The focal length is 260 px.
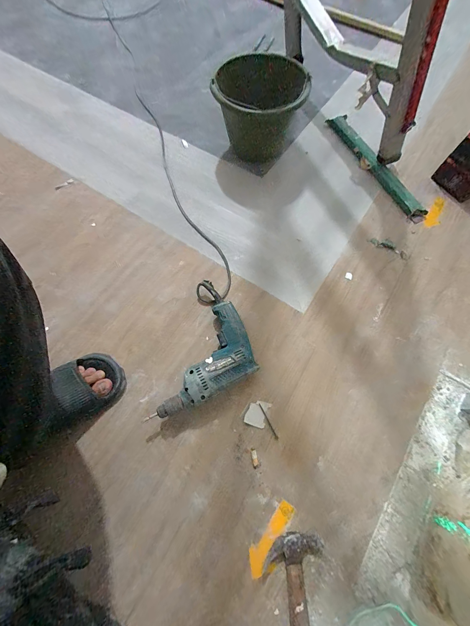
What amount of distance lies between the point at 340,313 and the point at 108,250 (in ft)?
2.045

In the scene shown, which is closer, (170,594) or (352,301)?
(170,594)

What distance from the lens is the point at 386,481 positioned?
469 mm

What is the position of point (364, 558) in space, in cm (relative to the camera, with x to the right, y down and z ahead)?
(22.2, 42.0, 43.7)

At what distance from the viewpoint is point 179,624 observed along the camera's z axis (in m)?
0.414

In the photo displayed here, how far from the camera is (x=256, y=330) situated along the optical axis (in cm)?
57.8

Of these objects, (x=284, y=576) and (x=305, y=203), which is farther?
(x=305, y=203)

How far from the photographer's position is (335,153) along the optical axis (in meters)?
0.780

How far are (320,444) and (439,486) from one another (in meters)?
0.219

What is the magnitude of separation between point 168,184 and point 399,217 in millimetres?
648

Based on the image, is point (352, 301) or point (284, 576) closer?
point (284, 576)

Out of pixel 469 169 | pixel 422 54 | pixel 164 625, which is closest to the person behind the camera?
pixel 164 625

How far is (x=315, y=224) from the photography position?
2.278ft

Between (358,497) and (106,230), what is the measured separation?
0.852 metres

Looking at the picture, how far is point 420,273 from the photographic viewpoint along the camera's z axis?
63.3cm

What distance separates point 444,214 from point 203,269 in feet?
2.218

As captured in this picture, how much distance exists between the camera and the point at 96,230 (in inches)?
28.20

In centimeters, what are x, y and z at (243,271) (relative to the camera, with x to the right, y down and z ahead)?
(2.0, -10.5, 64.1)

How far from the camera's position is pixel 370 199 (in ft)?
2.328

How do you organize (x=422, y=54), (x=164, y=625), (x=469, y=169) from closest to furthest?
(x=164, y=625)
(x=422, y=54)
(x=469, y=169)

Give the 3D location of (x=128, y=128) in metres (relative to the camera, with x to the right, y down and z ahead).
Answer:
(-0.395, -0.682, 0.944)

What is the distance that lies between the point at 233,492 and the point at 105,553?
0.235 metres

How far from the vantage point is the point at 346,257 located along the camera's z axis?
0.648 m
